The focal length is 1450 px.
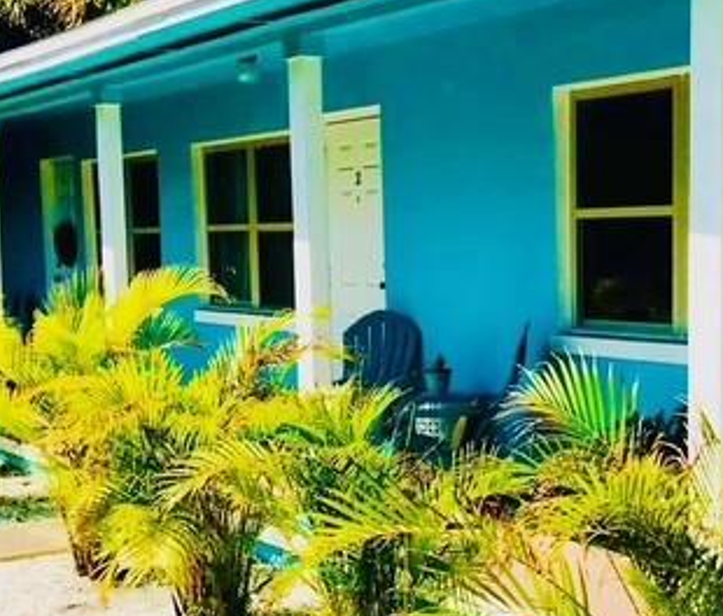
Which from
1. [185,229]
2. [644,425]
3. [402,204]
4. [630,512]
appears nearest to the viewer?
[630,512]

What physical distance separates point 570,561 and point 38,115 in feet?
37.9

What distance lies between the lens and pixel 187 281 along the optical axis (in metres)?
8.02

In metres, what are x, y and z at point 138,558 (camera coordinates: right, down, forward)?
(-0.92, 1.04, 5.97)

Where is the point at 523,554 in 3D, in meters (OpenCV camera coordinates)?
(0.42, 0.64, 3.76)

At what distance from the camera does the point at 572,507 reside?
3579mm

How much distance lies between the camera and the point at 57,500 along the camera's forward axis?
7.10 m

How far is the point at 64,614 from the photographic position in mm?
6628

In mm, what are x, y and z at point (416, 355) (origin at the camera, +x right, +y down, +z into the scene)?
(350, 308, 9310)

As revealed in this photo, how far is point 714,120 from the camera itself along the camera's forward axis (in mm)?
5239

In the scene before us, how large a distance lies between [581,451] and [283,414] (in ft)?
6.12

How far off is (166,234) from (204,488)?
7.72 meters

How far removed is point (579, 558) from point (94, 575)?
12.5 ft

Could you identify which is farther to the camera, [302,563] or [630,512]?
[302,563]

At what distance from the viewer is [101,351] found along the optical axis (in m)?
7.37

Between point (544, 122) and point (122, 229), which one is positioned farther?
point (122, 229)

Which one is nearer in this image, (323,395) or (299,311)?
(323,395)

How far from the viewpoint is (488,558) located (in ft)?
12.5

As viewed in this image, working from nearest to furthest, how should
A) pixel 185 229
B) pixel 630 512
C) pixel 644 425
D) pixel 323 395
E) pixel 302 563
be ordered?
pixel 630 512 → pixel 302 563 → pixel 323 395 → pixel 644 425 → pixel 185 229

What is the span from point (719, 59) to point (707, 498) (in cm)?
213

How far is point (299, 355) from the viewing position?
276 inches

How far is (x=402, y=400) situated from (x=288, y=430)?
3126 millimetres

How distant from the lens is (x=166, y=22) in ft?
26.7
